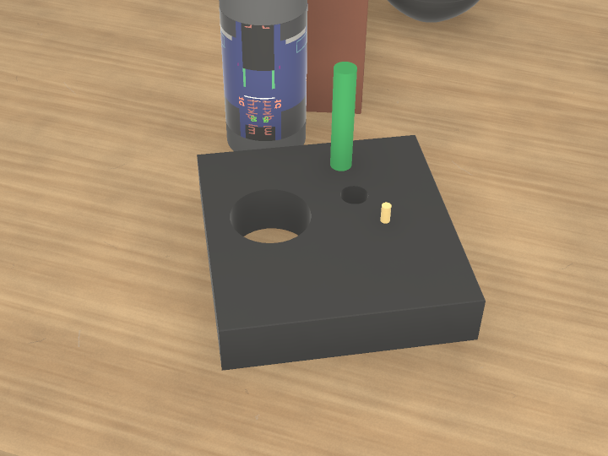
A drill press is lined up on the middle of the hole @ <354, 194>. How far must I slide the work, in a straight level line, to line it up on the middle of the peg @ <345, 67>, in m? 0.027 metres
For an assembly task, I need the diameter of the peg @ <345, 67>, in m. 0.012 metres
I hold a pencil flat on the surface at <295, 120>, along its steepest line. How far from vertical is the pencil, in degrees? 0 deg
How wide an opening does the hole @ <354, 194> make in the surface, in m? 0.015 metres
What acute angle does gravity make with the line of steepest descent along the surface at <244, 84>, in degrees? 0 deg
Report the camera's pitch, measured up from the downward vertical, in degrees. 48 deg
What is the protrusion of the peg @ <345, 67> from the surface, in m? 0.061 metres
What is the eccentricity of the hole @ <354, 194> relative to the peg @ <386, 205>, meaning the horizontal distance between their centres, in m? 0.025 metres
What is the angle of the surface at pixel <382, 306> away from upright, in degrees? 89 deg
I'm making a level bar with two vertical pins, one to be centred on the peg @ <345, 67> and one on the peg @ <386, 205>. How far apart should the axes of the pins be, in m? 0.050 metres
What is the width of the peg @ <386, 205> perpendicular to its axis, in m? 0.005 metres
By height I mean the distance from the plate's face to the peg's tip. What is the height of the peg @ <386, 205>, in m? 0.010 metres
